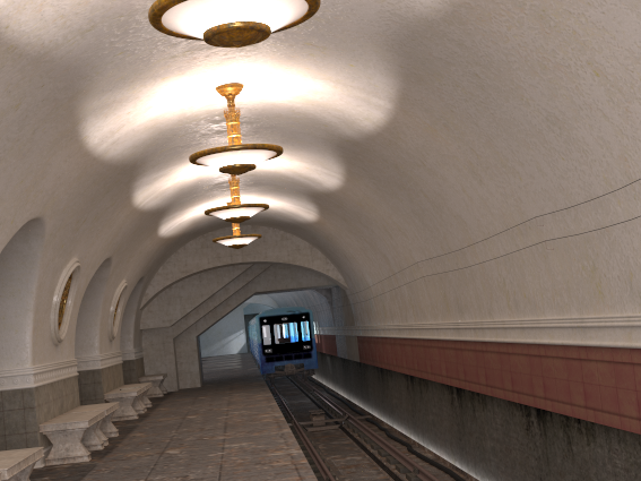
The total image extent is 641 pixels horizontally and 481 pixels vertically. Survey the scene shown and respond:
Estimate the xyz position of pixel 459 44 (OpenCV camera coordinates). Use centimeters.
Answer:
(107, -152, 788)

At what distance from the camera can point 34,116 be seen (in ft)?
27.5

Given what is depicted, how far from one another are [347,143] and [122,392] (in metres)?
7.76

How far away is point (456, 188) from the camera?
11.3m

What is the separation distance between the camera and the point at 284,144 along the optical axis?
553 inches

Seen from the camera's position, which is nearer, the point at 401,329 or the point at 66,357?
the point at 66,357

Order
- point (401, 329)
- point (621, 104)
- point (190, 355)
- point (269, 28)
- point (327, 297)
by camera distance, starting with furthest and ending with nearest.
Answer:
point (327, 297) → point (190, 355) → point (401, 329) → point (621, 104) → point (269, 28)

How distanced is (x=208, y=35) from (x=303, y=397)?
98.3ft

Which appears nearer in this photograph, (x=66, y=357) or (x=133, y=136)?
(x=133, y=136)

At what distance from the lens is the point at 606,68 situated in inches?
257

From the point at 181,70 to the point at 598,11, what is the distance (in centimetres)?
469

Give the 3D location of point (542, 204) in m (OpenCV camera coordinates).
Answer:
(1.98, -0.32, 9.10)

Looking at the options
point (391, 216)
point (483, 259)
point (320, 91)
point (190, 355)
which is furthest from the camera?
point (190, 355)

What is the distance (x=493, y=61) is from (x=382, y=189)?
6.49m

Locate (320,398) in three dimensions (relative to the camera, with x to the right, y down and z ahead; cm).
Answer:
(-1, 496, 3134)

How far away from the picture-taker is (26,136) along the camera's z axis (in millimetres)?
8593

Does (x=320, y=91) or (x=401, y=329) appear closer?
(x=320, y=91)

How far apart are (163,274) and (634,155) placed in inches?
742

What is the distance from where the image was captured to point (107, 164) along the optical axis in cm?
1180

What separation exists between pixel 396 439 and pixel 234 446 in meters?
7.59

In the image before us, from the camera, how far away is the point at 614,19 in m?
6.02

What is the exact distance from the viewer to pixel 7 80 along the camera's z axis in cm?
728

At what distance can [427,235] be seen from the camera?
1397 cm
